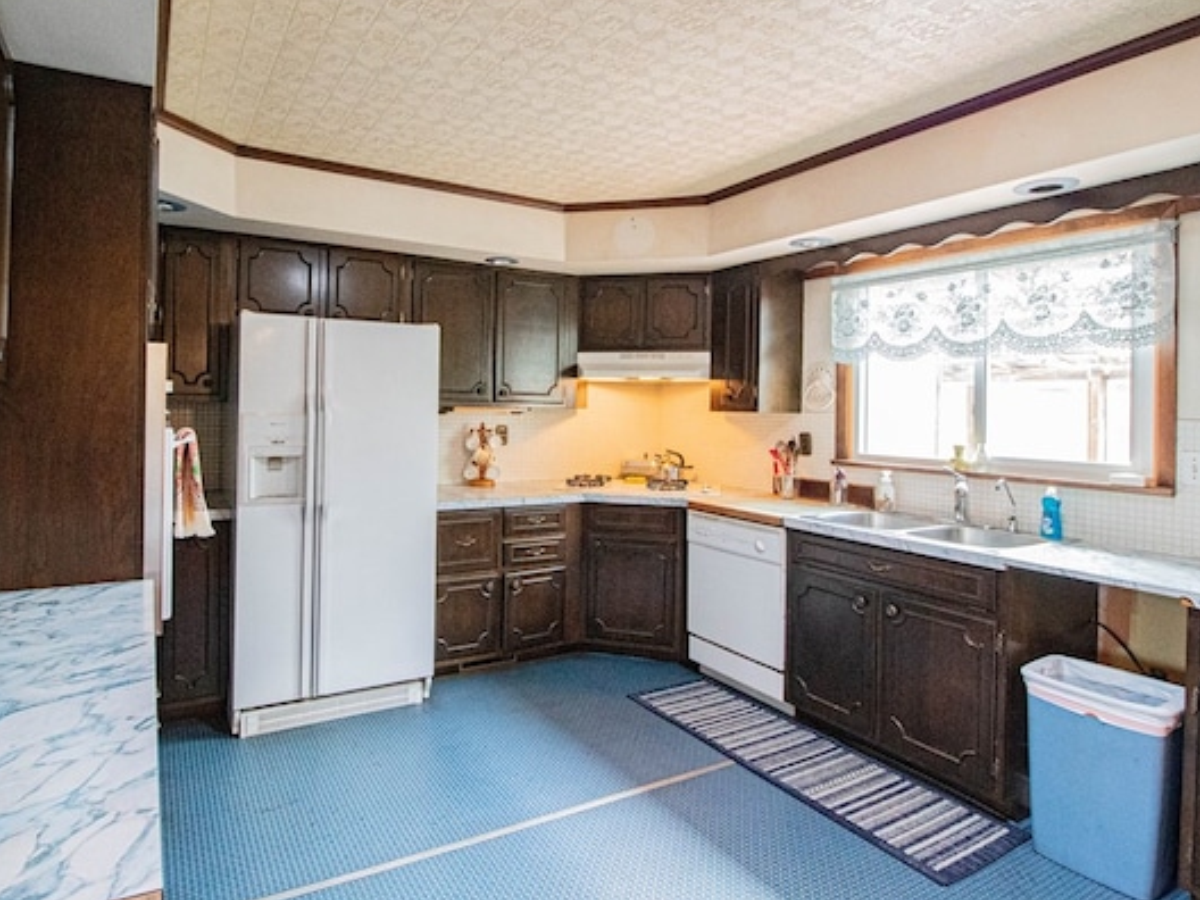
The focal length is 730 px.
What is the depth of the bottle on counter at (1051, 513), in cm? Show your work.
Opposite edges: (1051, 486), (1050, 540)
Physical size ≈ 20.7 cm
Size in pixels = sqrt((1051 - 1050)^2 + (540 - 486)^2) = 54 px
Distance = focal length * physical size / size in pixels = 730 * 20.7 / 54 = 279.8 cm
